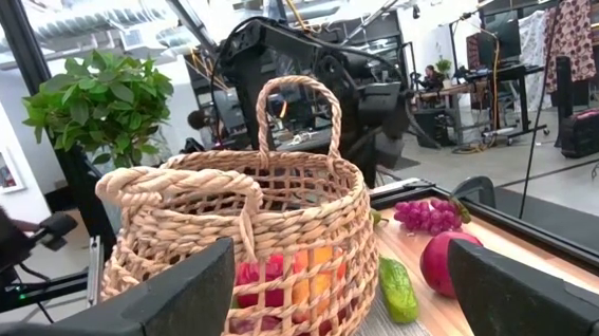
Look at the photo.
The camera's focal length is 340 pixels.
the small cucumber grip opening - 1.5 inches
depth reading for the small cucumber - 15.8 inches
